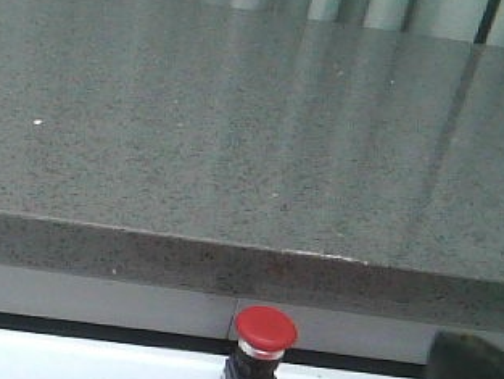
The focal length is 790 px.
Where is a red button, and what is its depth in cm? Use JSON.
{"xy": [264, 328], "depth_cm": 48.5}
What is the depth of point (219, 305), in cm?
55.6
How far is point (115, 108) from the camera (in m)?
0.712
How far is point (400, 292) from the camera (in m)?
0.545
